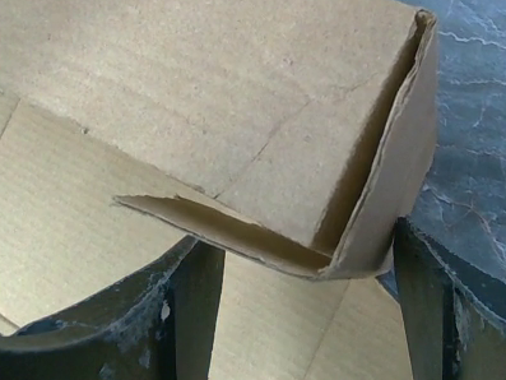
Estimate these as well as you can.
Query: How far to the left or right of where the gripper is pointing is the cardboard at pixel <259, 79> in centimeters? Answer in a sentence.
Result: The lateral shift required before the jaws line up with the cardboard at pixel <259, 79> is 0.9 cm to the left.
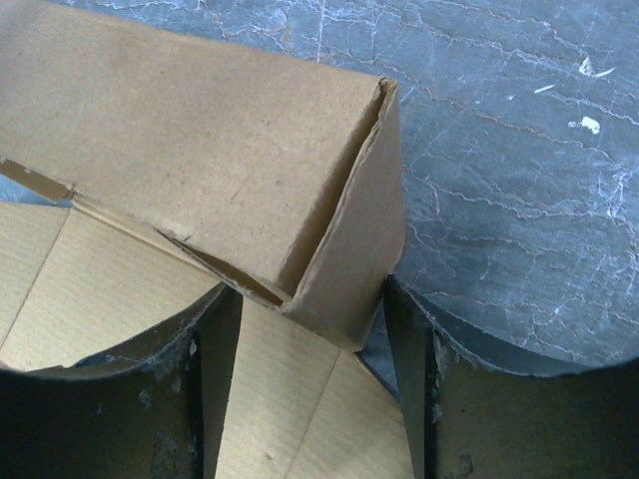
Query: How far to the left or right of where the gripper is pointing is the plain brown cardboard paper box at pixel <258, 159> in centimeters? Answer in a sentence.
Result: The lateral shift required before the jaws line up with the plain brown cardboard paper box at pixel <258, 159> is 1.1 cm to the left.
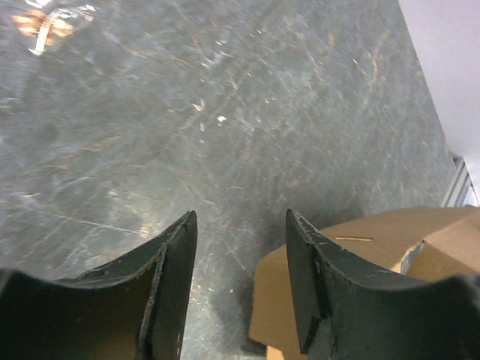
Query: How far to the left or right of where the gripper is pointing is the plain brown cardboard paper box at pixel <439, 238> in centimeters? Answer in a sentence.
Result: The lateral shift required before the jaws line up with the plain brown cardboard paper box is 12.6 cm to the right.
